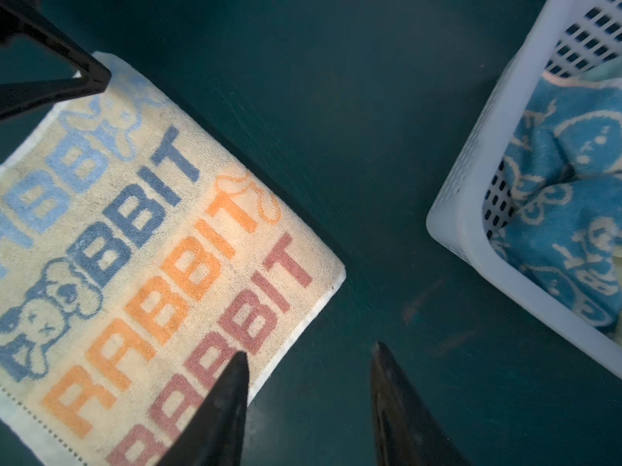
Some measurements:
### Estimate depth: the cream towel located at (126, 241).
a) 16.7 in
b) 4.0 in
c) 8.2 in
c)

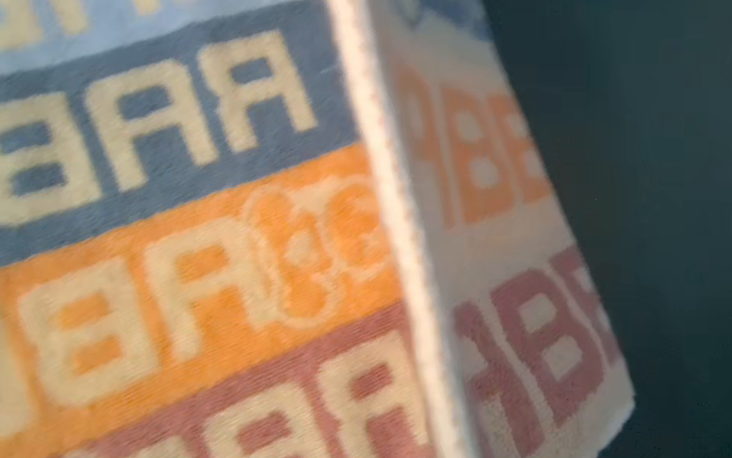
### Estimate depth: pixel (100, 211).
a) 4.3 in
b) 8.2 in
b)

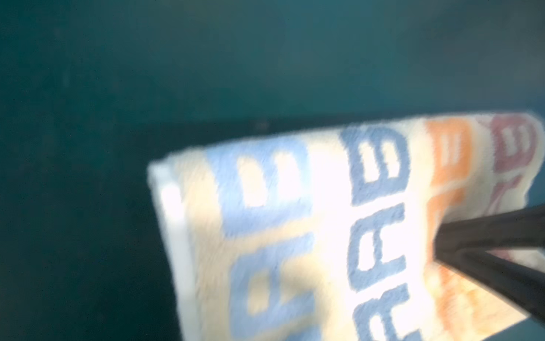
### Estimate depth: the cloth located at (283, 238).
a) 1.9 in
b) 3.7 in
b)

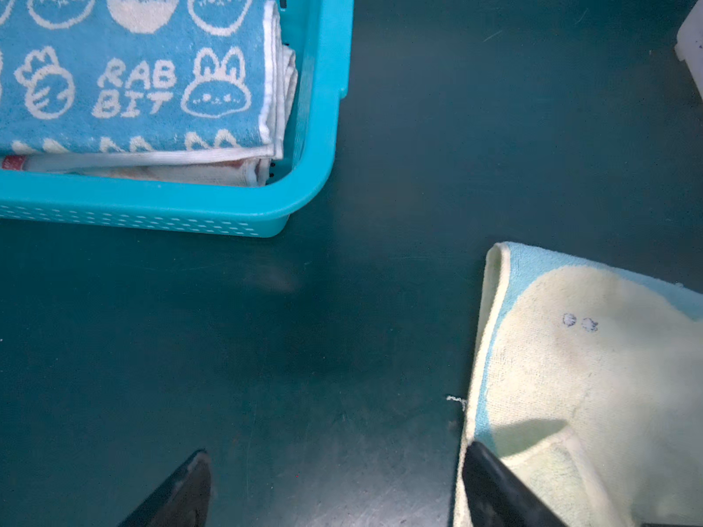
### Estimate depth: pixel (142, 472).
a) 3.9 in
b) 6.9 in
b)

